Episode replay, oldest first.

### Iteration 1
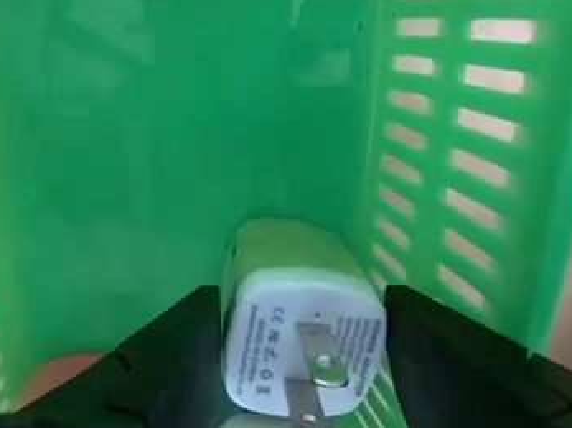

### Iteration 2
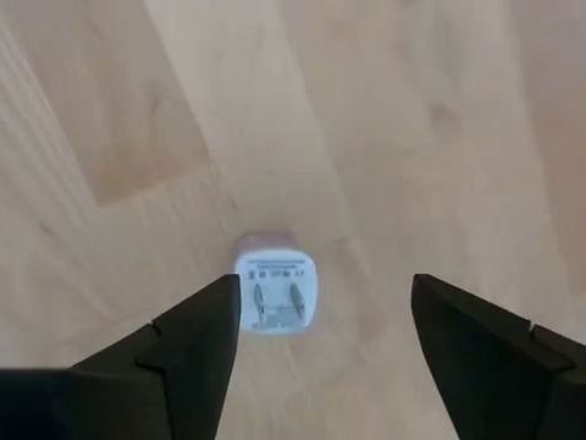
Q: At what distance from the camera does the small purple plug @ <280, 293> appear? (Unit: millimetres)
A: 133 mm
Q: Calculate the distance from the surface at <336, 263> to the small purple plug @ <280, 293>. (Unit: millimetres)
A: 46 mm
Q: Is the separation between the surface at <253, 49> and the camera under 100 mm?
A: nope
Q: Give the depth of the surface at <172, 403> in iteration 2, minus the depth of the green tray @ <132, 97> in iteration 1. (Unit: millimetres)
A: -54 mm
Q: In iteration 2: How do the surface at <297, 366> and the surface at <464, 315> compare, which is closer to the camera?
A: the surface at <464, 315>
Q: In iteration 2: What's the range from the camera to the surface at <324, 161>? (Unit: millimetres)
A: 163 mm
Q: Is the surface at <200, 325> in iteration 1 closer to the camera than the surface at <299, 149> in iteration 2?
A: yep
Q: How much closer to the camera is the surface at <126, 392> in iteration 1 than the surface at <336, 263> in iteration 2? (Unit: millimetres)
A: 110 mm
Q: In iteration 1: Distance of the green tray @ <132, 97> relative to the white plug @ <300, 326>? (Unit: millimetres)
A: 61 mm
